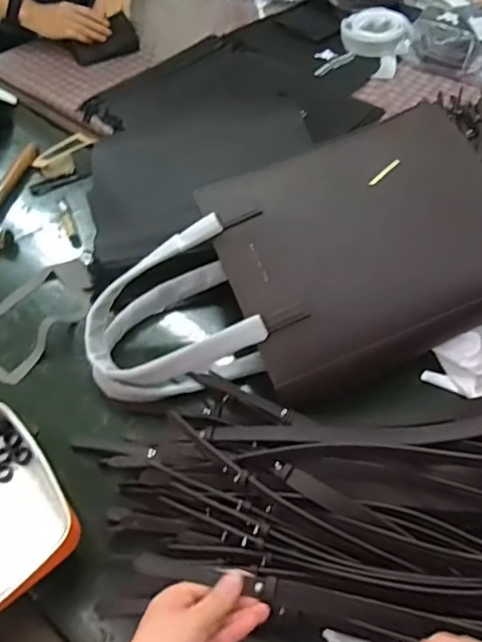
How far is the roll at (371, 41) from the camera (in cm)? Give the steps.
Edges: (380, 6), (380, 80)
Physical size ≈ 15.6 cm
Size in the image = 80 − 6 = 74 px
Focal length ≈ 540 px
Distance = focal length × physical size ÷ size in the image = 540 × 15.6 ÷ 74 = 113.8 cm
